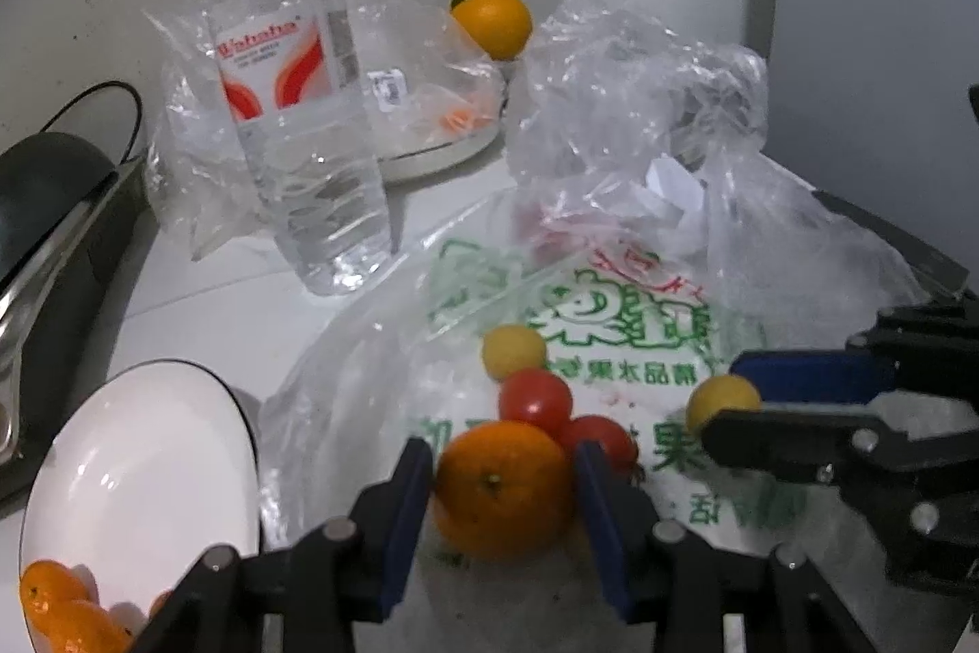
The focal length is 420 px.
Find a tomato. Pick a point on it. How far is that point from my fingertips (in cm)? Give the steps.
Where the fingertips would meet: pixel (498, 456), depth ≈ 13.1 cm
Tomato: pixel (534, 397), depth ≈ 14.3 cm
Ahead = object depth - fingertip depth = 14.3 - 13.1 = 1.2 cm
Right of the fingertips ≈ 1.2 cm
Down from the fingertips ≈ -1.8 cm
Straight-line distance = √(ahead² + right² + down²) = √(1.2² + 1.2² + (-1.8)²) = 2.5 cm
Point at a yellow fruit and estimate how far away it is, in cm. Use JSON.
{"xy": [725, 391], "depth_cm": 11.6}
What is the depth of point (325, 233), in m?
0.20
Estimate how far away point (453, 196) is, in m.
0.29
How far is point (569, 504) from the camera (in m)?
0.11
